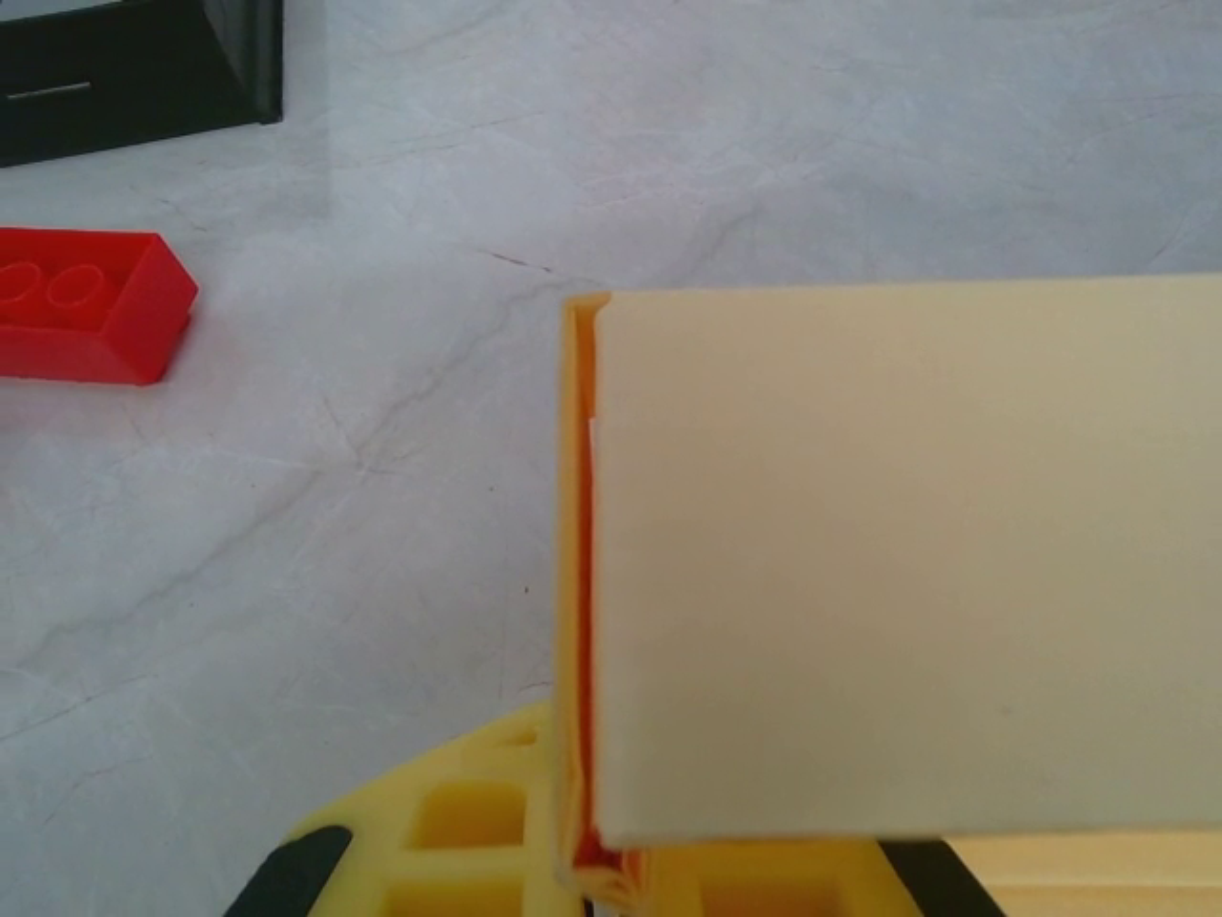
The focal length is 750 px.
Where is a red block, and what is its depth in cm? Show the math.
Position in the image: (96, 304)
Edges: (94, 381), (100, 232)
Size in pixels = √((100 - 94)² + (381 - 232)²) = 149 px
True size ≈ 3.6 cm
Distance from the camera = focal length × true size / size in pixels = 750 × 3.6 / 149 = 18.1 cm
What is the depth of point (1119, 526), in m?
0.05
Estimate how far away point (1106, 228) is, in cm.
19.3
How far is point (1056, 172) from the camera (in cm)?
20.4
